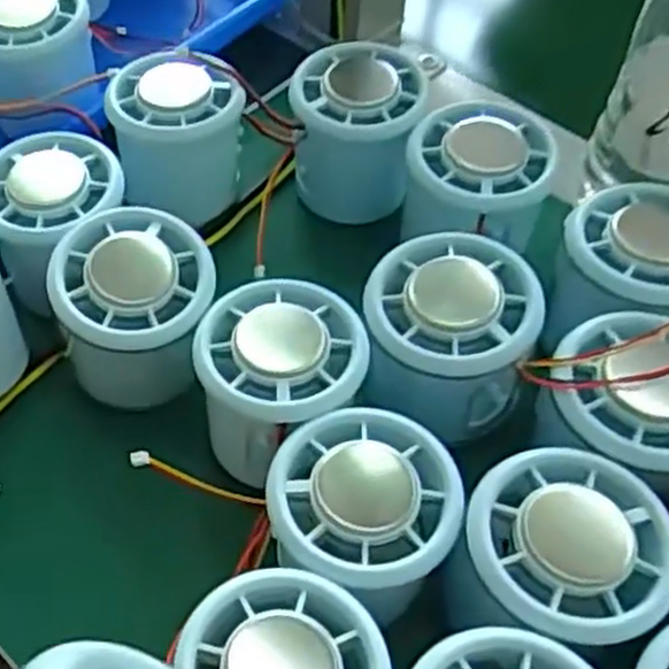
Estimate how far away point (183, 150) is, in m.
0.35
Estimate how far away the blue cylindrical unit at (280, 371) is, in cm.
30.6
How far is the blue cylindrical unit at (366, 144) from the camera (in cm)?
37.8
